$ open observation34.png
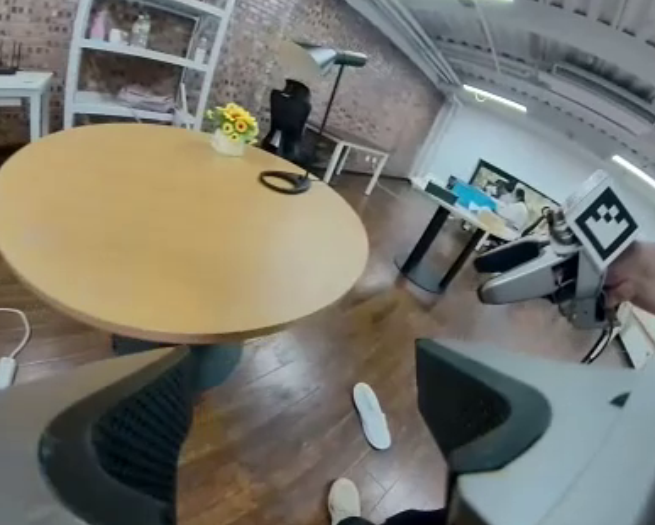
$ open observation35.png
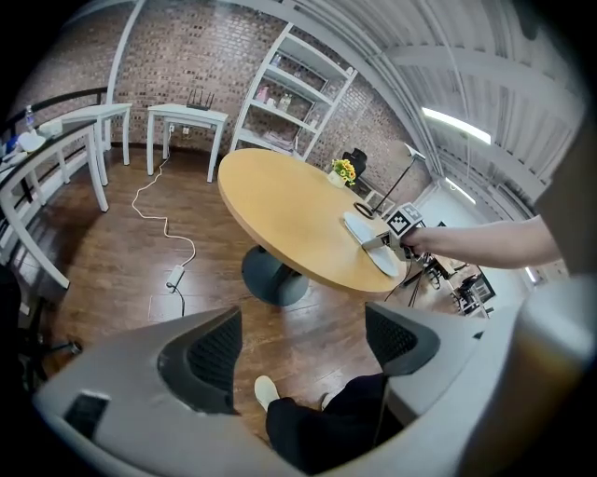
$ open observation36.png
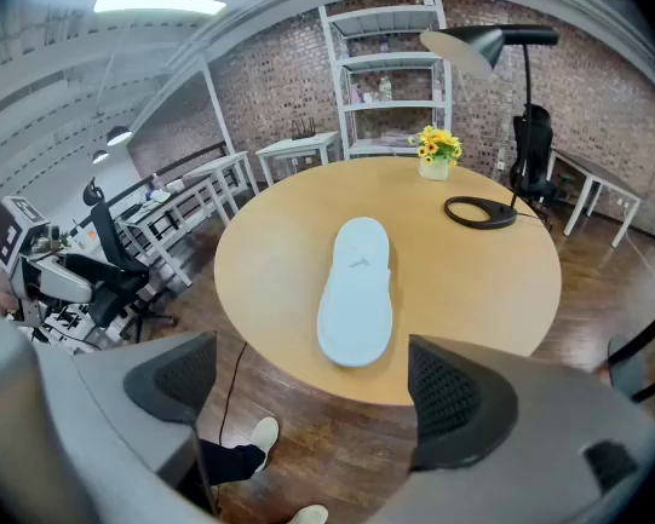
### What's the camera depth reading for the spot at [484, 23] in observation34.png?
The spot at [484, 23] in observation34.png sits about 1.895 metres away.

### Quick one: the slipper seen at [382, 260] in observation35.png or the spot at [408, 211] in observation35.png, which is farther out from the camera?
It would be the slipper seen at [382, 260] in observation35.png.

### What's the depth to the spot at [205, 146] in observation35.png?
1.745 metres.

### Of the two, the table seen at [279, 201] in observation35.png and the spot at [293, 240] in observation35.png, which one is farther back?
The table seen at [279, 201] in observation35.png.

